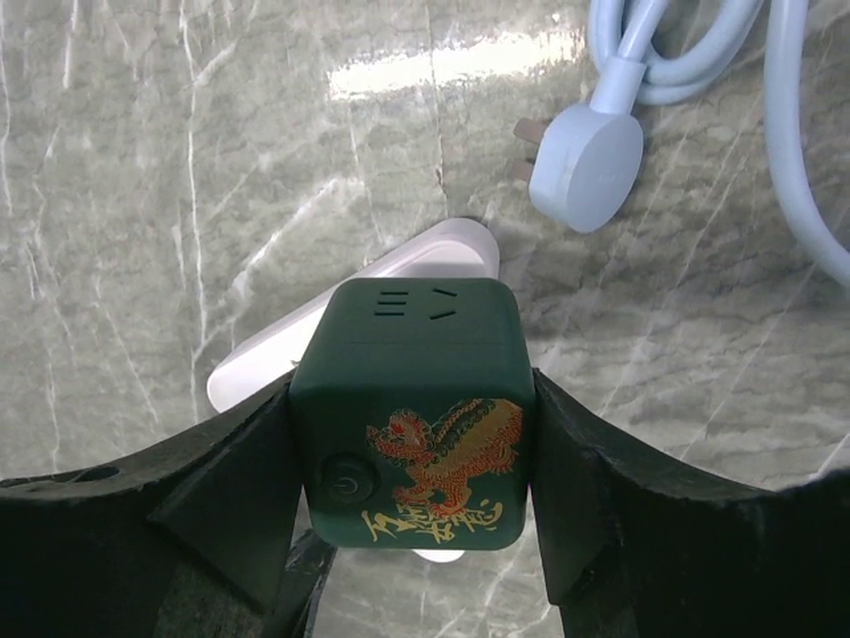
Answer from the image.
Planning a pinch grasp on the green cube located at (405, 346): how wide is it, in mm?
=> Probably around 54 mm.
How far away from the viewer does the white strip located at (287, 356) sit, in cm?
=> Looks like 20.5 cm.
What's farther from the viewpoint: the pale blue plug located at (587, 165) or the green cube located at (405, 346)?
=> Farther: the pale blue plug
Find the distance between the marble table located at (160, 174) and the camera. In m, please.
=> I'd say 0.254 m.
